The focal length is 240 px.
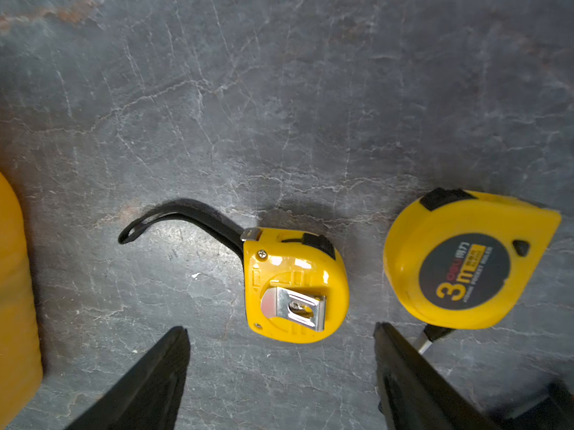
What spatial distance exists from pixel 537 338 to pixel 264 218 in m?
0.165

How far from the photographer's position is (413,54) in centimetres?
10.4

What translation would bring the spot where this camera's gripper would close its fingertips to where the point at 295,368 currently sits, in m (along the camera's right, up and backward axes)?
(0.008, -0.053, -0.077)

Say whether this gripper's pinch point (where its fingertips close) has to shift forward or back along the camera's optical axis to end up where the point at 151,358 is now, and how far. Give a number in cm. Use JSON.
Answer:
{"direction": "back", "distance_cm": 2.1}

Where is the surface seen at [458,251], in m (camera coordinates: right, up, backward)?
(0.071, -0.014, -0.102)

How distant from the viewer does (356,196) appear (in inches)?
5.01

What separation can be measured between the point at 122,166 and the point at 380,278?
0.164 meters

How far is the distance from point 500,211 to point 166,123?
0.519ft

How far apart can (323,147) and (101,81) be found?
0.124m

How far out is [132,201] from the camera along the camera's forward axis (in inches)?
5.79

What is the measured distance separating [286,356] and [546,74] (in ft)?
0.635

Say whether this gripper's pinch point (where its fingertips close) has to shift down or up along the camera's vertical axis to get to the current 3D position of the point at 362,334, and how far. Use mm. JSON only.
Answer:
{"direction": "down", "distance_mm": 22}

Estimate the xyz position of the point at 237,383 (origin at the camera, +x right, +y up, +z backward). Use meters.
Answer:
(-0.038, -0.121, -0.187)

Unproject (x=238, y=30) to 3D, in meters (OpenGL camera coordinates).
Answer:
(-0.023, 0.080, -0.109)

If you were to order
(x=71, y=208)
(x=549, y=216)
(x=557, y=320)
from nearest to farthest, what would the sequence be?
1. (x=549, y=216)
2. (x=557, y=320)
3. (x=71, y=208)

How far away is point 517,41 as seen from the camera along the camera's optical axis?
0.098 m

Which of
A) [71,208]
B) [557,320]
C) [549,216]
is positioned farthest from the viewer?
[71,208]

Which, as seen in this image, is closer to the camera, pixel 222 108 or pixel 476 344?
pixel 222 108

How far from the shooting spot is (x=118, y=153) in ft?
0.452

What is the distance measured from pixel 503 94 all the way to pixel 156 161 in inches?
6.76

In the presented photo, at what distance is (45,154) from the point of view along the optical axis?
145mm

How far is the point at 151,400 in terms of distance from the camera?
2.85 inches

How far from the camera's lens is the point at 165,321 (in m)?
0.177

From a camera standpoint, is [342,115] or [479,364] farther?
[479,364]

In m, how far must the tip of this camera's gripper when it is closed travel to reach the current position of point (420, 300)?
0.065

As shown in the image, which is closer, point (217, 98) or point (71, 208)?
point (217, 98)

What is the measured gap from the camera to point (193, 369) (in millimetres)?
189
